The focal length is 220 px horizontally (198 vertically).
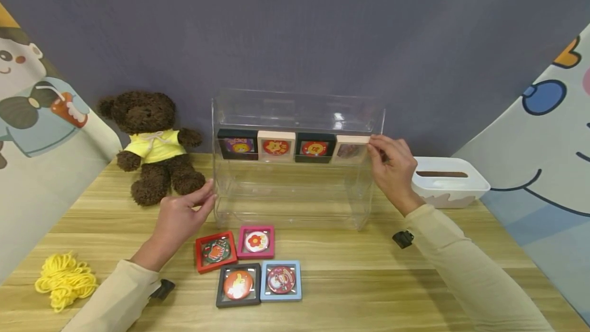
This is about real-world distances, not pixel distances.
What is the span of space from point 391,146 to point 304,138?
153 mm

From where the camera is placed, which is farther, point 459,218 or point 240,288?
point 459,218

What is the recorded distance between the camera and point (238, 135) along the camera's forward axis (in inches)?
16.18

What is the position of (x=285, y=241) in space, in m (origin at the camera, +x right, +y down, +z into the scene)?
(-0.019, 0.174, 0.459)

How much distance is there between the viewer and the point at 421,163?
0.564 m

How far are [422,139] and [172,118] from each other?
65.7 cm

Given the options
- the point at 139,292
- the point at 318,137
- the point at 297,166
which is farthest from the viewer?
the point at 297,166

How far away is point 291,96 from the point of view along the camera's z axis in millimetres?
501

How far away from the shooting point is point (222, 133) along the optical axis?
410 millimetres

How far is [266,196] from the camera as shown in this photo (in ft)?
1.806

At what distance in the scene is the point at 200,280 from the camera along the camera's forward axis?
1.282ft

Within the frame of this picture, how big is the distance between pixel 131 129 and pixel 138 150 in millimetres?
54

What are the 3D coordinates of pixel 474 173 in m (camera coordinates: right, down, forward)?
(0.449, 0.021, 0.559)

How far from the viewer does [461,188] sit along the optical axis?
0.518m

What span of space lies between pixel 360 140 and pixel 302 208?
23.1 cm

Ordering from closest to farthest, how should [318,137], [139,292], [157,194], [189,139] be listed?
[139,292] < [318,137] < [157,194] < [189,139]

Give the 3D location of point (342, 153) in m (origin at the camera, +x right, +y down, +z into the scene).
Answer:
(0.095, -0.028, 0.446)

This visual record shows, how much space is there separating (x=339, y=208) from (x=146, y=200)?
0.434 meters

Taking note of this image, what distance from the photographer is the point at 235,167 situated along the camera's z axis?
596 millimetres

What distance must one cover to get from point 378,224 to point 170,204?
43.2cm

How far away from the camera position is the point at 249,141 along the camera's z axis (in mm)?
417

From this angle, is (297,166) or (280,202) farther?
(297,166)

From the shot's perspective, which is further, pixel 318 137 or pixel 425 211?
pixel 318 137
